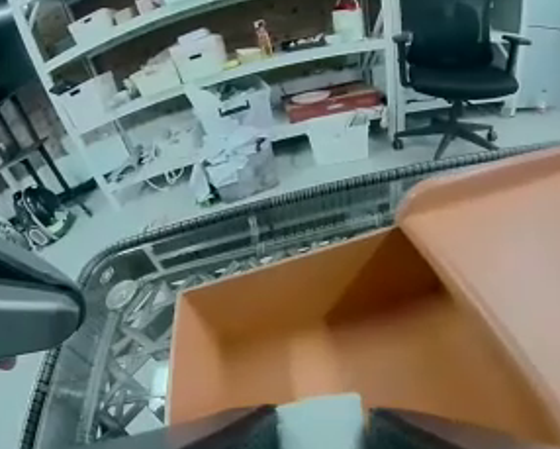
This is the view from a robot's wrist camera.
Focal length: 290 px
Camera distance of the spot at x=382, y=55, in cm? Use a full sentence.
In this image, the depth of the spot at x=382, y=55 is roughly 189.7 cm.
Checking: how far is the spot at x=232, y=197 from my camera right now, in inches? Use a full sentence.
The estimated depth of the spot at x=232, y=197 from the camera is 63.9 in.
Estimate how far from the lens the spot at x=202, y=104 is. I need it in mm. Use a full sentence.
In camera coordinates, the spot at x=202, y=104 has a depth of 1595 mm.
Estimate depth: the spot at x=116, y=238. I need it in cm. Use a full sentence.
Seen from the camera, the spot at x=116, y=238 lies at a depth of 174.9 cm.
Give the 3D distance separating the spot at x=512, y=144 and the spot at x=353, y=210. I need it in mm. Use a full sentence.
A string stretched from the spot at x=512, y=144 to the spot at x=353, y=210 would measure 1858 mm.
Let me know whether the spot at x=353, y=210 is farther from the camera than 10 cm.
yes
